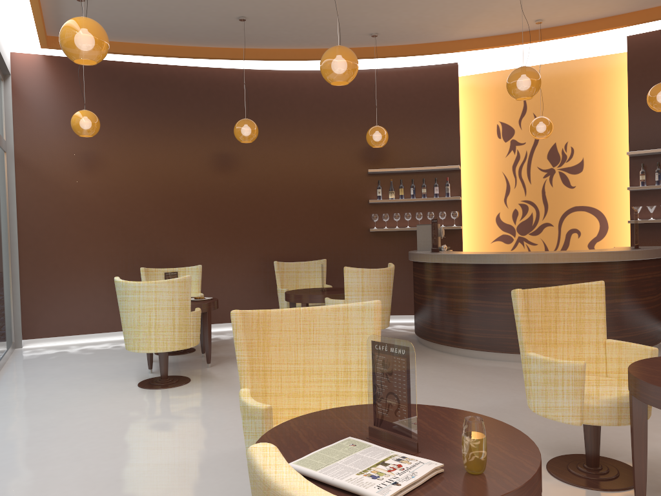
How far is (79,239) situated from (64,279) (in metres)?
0.56

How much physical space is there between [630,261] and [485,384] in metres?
2.10

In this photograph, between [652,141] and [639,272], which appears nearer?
[639,272]

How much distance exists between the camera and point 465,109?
358 inches

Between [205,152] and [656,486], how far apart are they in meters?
6.84

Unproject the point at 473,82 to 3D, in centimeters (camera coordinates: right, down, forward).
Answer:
(226, -260, 903)

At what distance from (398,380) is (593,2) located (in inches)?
263

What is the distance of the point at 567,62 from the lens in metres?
8.43

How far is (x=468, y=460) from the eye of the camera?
5.06 ft

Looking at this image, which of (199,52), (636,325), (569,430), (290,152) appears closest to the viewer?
(569,430)

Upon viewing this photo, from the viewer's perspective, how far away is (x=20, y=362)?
6.48 m

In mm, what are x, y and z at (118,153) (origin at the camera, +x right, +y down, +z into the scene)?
(-2902, -1294, 7833)

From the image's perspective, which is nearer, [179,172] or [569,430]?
[569,430]

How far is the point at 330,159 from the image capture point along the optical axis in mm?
8587

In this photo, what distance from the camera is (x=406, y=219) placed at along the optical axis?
8.41 metres

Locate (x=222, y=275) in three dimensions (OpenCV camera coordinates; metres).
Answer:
(-1.57, 0.40, 8.32)

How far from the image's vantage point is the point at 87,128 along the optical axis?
6.16m

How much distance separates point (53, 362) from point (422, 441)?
19.0ft

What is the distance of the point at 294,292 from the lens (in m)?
6.67

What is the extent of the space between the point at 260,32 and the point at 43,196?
11.6ft

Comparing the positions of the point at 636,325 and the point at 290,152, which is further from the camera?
the point at 290,152

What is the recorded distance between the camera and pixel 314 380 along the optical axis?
9.21 feet

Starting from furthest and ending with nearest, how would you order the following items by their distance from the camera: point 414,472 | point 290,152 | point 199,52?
point 290,152 → point 199,52 → point 414,472
